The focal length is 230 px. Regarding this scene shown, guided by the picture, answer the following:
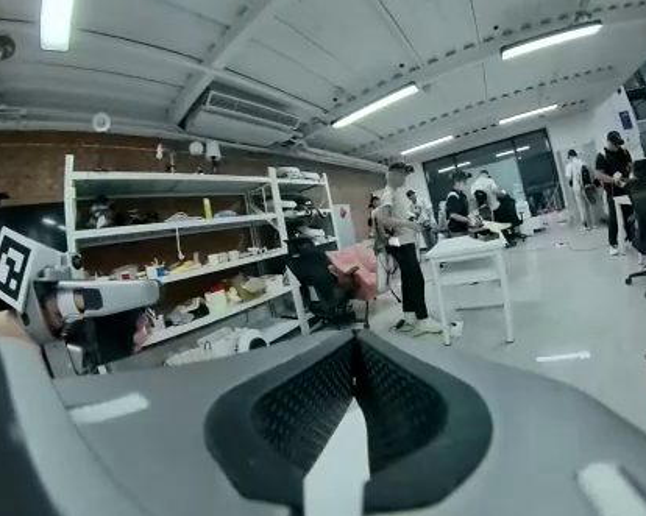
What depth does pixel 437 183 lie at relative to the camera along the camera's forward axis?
193.89 inches

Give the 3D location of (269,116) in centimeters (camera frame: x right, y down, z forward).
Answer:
(-71.4, -171.4, 259.1)

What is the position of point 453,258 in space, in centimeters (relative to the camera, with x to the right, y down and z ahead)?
(94.9, 2.3, 157.7)

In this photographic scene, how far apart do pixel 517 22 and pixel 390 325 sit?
11.830 feet

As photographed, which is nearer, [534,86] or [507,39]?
[507,39]

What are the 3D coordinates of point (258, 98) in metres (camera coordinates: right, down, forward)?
(-0.846, -1.877, 2.457)

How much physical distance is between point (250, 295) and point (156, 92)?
2374mm

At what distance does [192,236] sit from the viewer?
2626 millimetres

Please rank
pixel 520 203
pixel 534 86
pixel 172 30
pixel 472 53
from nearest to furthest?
pixel 172 30 < pixel 472 53 < pixel 534 86 < pixel 520 203

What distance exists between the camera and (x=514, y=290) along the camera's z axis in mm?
2175

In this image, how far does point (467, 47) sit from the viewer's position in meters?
1.72

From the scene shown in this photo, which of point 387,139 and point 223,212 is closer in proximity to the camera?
point 223,212

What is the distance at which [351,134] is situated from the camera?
13.430 feet

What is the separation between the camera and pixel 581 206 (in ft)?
9.46

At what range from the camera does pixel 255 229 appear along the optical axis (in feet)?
10.34

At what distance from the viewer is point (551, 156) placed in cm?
328.6

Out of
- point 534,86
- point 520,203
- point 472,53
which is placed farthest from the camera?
point 520,203

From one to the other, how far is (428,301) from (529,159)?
4.16 meters

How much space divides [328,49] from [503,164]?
4.49 metres

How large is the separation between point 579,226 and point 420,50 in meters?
4.89

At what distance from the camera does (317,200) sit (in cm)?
406.8

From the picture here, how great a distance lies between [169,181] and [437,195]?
5.20 m
